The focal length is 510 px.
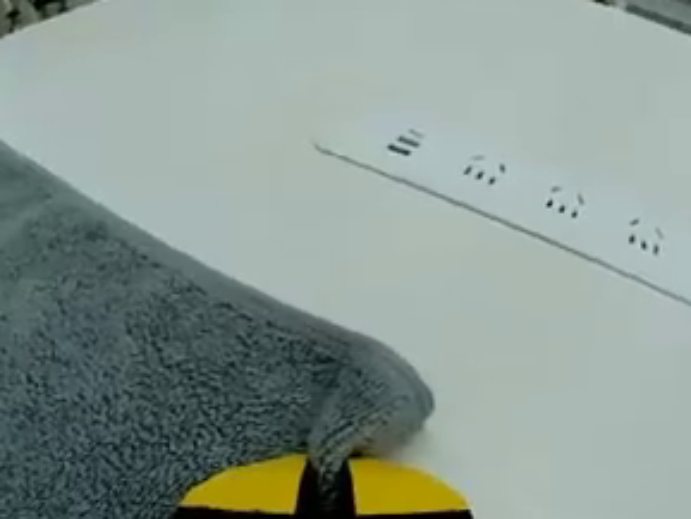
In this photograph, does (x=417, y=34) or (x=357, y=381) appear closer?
(x=357, y=381)

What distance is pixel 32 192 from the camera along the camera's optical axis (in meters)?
0.206

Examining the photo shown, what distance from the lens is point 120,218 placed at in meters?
0.191

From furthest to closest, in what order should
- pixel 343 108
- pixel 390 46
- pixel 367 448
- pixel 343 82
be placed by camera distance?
pixel 390 46 → pixel 343 82 → pixel 343 108 → pixel 367 448

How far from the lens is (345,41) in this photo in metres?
0.375

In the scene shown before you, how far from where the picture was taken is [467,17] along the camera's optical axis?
45.5cm

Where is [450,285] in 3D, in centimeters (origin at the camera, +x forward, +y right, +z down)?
(18.0, 3.8, 1.0)

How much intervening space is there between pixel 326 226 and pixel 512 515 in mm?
129

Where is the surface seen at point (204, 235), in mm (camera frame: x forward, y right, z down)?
(194, -55, -9)

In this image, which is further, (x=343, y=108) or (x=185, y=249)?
(x=343, y=108)

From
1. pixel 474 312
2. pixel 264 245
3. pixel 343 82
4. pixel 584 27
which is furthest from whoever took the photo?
pixel 584 27

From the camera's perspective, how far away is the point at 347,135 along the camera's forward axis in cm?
25.9

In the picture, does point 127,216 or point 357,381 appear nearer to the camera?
point 357,381

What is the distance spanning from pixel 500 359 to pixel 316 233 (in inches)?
3.38

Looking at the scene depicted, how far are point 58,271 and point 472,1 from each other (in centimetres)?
52.2

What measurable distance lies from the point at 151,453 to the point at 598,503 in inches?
4.86

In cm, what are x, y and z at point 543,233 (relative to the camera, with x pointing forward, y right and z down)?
(20.4, 8.4, -1.1)

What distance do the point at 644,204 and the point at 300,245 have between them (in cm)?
17.3

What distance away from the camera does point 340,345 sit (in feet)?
0.477

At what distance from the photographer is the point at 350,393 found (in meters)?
0.134

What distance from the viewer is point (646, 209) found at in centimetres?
22.2

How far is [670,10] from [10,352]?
2.478 m

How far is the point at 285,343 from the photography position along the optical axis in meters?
0.148
